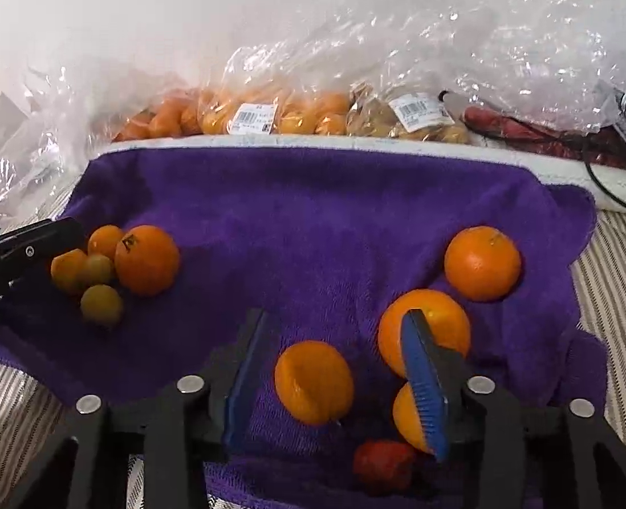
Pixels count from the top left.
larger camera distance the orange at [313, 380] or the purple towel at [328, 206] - the purple towel
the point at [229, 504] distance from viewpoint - 0.12 meters
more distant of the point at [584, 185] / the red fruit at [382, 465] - the point at [584, 185]
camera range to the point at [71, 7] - 0.34 meters
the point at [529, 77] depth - 0.24 meters
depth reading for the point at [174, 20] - 0.35 meters
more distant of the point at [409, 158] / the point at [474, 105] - the point at [474, 105]
